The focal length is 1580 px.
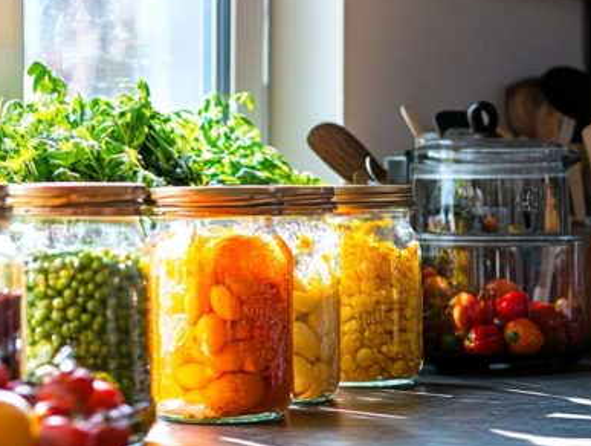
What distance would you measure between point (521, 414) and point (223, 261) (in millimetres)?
317

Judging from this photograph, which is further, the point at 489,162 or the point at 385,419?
the point at 489,162

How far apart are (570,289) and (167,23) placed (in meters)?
0.62

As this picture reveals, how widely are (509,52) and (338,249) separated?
3.05 ft

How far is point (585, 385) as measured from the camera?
1690mm

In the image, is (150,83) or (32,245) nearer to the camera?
(32,245)

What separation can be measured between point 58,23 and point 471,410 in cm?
72

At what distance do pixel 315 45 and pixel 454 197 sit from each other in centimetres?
36

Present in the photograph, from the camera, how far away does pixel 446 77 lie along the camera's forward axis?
2.30 m

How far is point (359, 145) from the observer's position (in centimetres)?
194

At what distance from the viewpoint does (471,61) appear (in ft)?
7.76

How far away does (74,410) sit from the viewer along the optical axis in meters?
1.14

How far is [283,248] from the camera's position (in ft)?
4.81

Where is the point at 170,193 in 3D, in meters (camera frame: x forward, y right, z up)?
(1.45, -0.11, 0.03)

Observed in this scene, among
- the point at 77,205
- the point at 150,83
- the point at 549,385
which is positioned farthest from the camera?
the point at 150,83

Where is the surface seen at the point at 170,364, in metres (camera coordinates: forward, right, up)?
(1.45, -0.11, -0.13)

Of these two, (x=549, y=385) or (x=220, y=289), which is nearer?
(x=220, y=289)

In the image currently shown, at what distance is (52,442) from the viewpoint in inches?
43.2

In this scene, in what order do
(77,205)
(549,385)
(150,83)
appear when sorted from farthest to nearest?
(150,83) > (549,385) > (77,205)

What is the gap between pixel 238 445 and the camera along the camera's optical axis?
1.32m

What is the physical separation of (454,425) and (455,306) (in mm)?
407

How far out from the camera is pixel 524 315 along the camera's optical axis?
1.81 meters

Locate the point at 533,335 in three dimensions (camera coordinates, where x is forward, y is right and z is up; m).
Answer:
(1.80, 0.27, -0.13)
